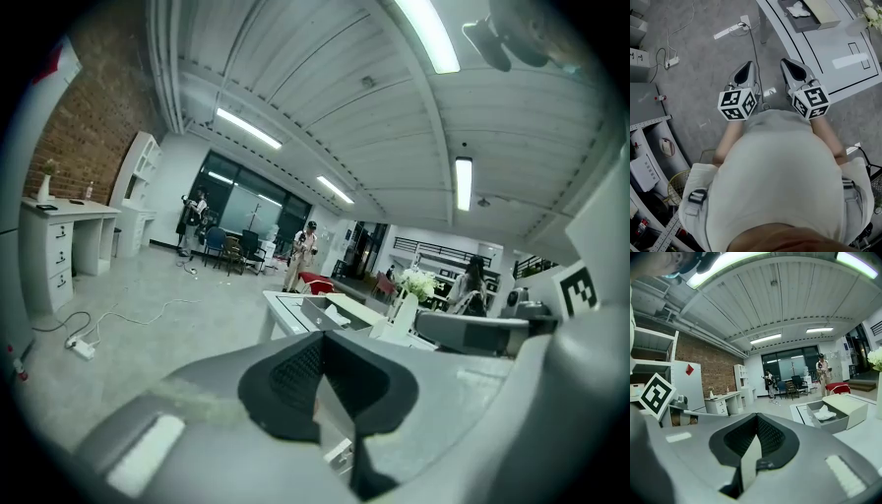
The depth of the surface at (223, 209) is 3.30 metres.
From the look of it, the surface at (412, 183) is 2.31 metres from the camera.
Of the surface at (224, 306) and the surface at (453, 262), the one with the larger depth is the surface at (453, 262).
Seen from the camera, the surface at (248, 281) lies at a depth of 2.74 metres.
